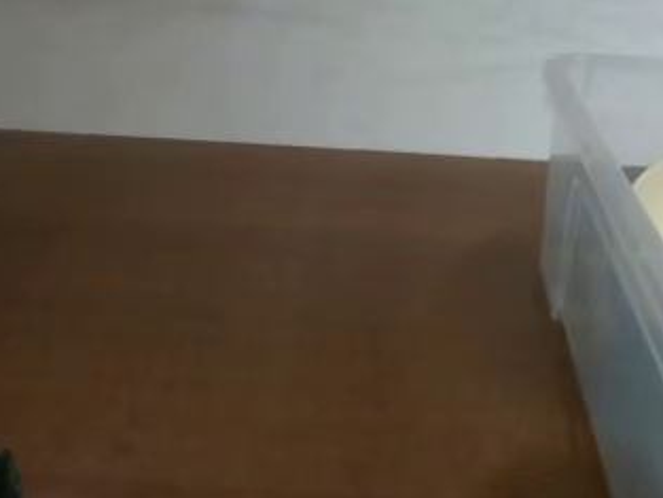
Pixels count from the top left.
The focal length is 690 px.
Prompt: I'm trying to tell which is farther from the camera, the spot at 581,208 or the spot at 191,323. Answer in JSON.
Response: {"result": "spot at 191,323"}

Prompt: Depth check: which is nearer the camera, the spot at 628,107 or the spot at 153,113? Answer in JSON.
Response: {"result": "spot at 628,107"}

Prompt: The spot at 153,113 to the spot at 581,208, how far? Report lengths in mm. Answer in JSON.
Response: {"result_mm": 419}

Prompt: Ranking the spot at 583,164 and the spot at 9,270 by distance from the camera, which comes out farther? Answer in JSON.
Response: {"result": "spot at 9,270"}

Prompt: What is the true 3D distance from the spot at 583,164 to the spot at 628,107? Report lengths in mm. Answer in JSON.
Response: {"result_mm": 149}

